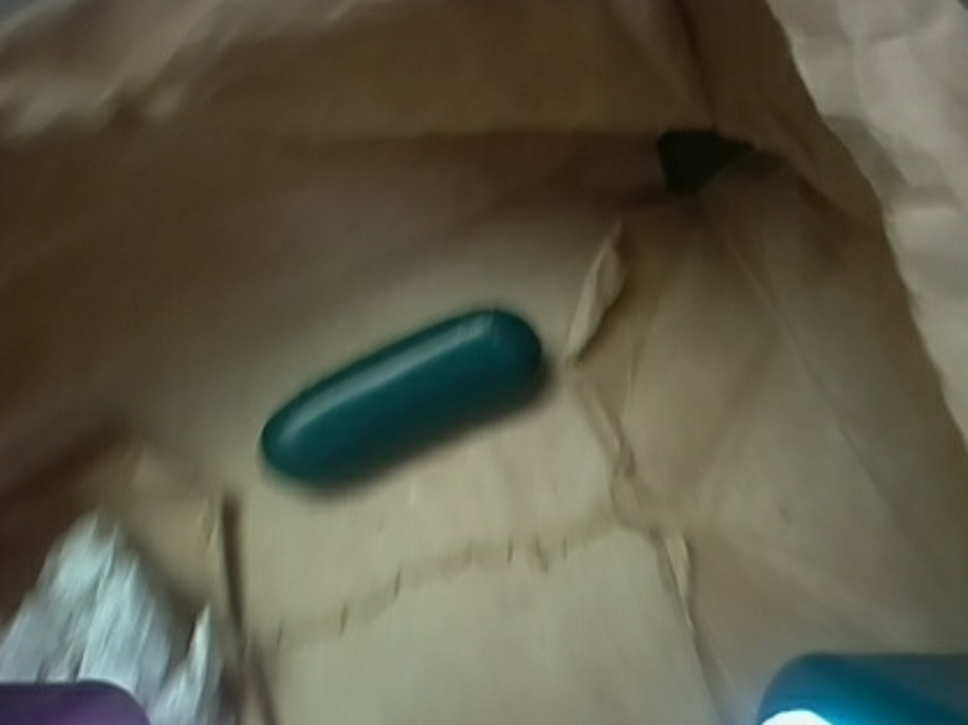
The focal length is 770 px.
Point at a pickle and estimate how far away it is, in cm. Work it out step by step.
Pixel: (405, 395)
Endpoints: (265, 463), (537, 337)
Size in pixels = √((537 - 265)² + (463 - 337)²) = 300 px
Physical size ≈ 7.4 cm
Distance from the camera = focal length · physical size / size in pixels = 770 · 7.4 / 300 = 19.0 cm
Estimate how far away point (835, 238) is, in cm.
16.4
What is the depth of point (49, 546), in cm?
20.7
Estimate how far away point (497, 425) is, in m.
0.19
